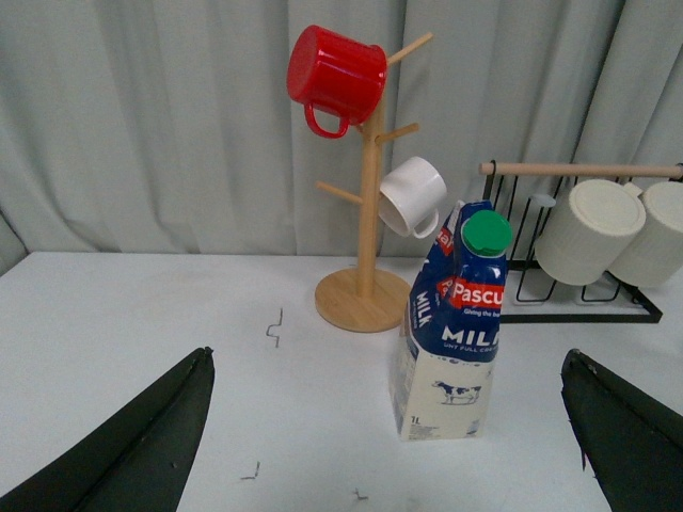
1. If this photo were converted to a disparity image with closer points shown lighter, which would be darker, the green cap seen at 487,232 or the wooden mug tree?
The wooden mug tree
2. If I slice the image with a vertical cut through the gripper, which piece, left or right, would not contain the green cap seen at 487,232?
Left
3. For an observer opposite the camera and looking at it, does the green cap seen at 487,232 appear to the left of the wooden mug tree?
Yes
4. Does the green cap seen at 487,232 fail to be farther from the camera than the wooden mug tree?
Yes
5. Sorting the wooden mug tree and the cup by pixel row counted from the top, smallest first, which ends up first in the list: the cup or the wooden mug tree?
The cup
